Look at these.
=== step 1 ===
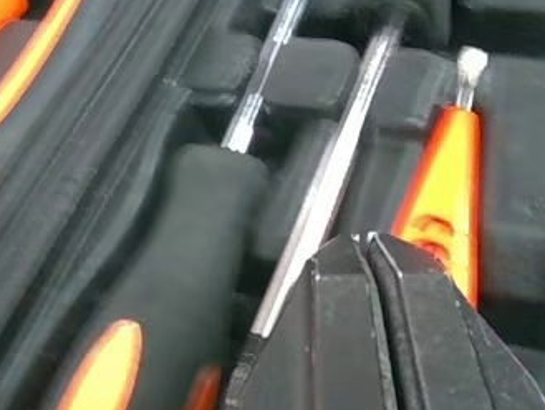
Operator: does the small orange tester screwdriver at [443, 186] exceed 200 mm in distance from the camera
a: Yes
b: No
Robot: b: No
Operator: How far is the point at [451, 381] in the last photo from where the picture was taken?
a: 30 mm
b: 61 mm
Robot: b: 61 mm
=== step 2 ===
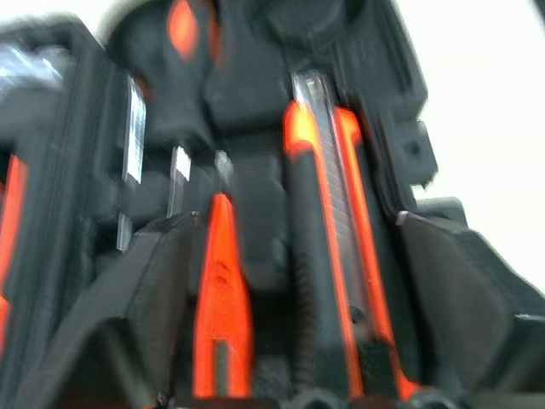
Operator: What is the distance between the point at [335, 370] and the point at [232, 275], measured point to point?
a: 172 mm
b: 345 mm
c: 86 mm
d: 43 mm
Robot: d: 43 mm
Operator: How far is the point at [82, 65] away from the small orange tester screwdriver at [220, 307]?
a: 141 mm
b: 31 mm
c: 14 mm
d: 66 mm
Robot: a: 141 mm
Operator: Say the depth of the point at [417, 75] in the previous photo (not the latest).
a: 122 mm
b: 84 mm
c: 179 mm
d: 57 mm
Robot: a: 122 mm
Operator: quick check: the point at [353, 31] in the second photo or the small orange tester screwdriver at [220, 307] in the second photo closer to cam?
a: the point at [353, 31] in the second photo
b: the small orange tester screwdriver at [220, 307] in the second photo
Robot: b: the small orange tester screwdriver at [220, 307] in the second photo
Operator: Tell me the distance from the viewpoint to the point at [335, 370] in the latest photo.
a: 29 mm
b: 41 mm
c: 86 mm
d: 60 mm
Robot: c: 86 mm
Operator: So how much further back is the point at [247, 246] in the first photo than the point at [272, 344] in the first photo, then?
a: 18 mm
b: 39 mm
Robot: b: 39 mm
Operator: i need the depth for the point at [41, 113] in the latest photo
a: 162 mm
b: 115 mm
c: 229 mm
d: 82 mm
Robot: a: 162 mm
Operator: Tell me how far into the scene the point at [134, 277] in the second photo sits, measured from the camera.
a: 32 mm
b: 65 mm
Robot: b: 65 mm
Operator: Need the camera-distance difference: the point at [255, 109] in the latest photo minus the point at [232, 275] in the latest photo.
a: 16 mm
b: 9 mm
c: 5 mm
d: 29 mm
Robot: d: 29 mm
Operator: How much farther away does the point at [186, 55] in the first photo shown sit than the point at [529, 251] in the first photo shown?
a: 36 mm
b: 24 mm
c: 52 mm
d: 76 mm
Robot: a: 36 mm
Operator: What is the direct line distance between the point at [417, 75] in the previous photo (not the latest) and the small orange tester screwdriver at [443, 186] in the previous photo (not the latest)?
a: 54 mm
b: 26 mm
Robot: b: 26 mm
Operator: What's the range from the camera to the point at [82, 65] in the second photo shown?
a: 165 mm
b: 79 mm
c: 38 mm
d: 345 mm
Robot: a: 165 mm
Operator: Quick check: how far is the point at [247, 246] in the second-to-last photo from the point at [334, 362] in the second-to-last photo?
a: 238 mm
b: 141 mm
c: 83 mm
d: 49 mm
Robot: d: 49 mm
